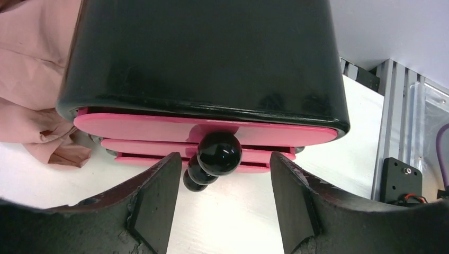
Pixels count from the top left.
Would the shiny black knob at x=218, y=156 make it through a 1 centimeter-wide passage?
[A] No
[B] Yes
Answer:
[A] No
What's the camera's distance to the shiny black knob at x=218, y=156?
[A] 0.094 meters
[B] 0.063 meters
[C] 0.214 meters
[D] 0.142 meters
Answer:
[D] 0.142 meters
